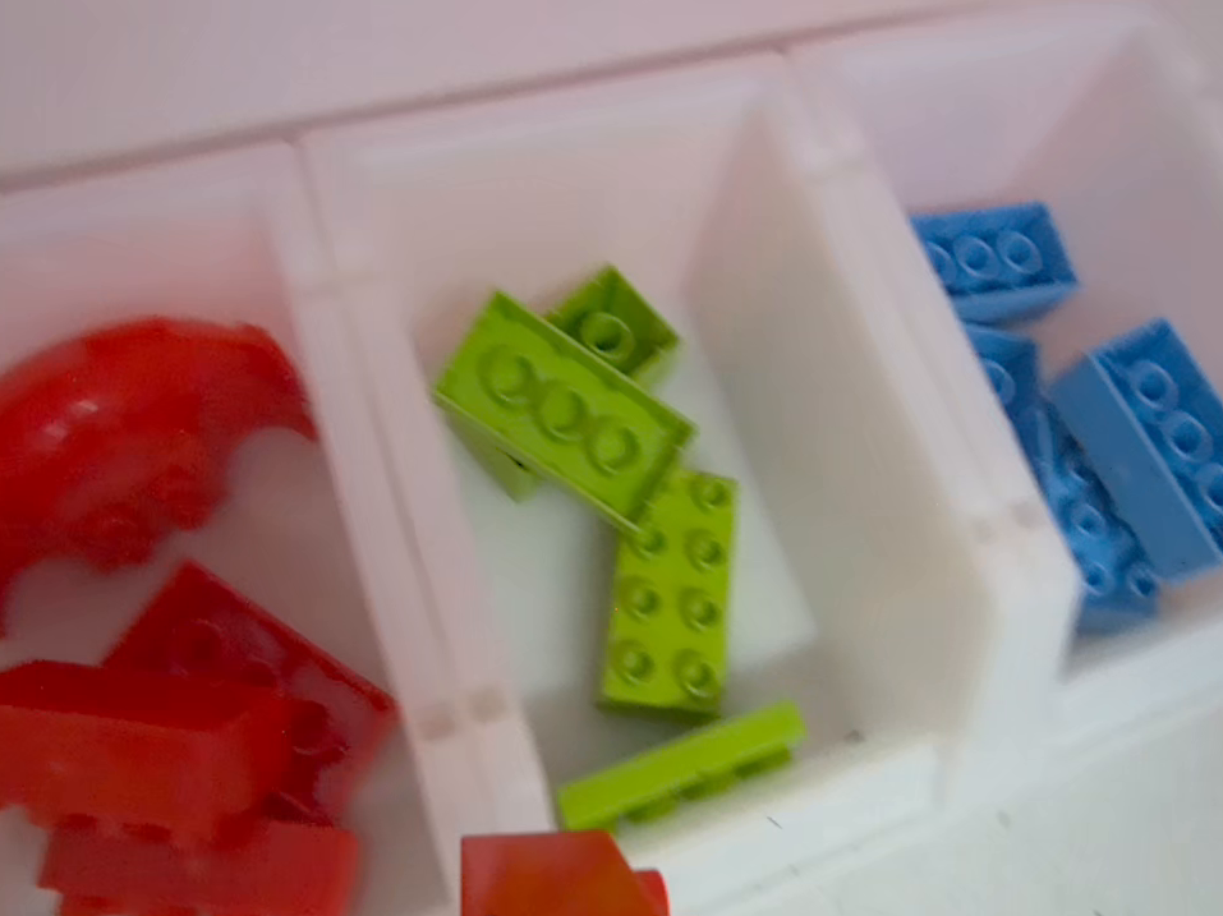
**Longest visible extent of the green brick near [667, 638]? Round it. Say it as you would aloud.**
six centimetres

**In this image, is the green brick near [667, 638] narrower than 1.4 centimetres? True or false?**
false

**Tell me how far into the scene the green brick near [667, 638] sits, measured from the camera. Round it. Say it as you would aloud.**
twenty-three centimetres

